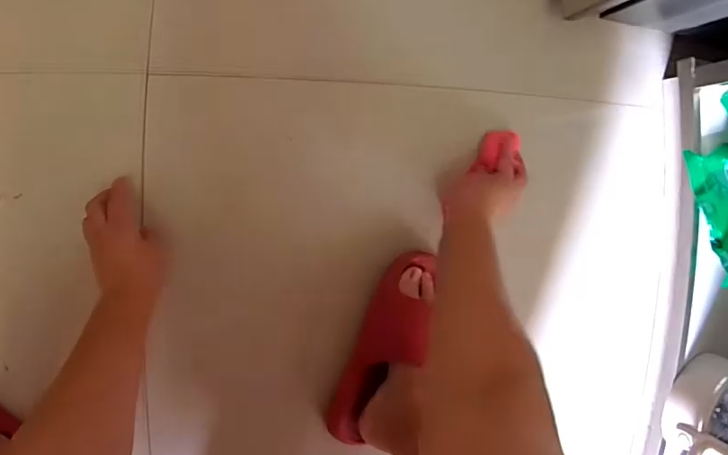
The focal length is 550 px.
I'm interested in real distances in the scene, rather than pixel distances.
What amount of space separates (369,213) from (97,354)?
0.355m

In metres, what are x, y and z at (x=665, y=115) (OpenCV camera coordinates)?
(0.481, -0.159, 0.764)

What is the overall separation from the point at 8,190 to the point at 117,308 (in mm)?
245

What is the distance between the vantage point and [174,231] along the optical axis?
0.614 meters

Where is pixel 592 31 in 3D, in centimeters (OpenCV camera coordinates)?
(33.0, -26.4, 69.8)

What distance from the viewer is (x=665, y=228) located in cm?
79.2

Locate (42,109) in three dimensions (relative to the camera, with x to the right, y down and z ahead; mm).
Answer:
(-387, -134, 574)

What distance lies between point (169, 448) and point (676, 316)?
0.718m

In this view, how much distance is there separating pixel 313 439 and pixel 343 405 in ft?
0.225

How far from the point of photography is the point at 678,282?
0.713 m

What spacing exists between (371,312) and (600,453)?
0.500 meters

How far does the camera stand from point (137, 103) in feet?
1.973

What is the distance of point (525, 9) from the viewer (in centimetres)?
68.0

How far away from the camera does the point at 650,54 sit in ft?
2.407

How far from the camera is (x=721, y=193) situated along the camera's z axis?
2.167ft

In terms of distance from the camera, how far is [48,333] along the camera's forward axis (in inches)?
23.16

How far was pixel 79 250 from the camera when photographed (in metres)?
0.587
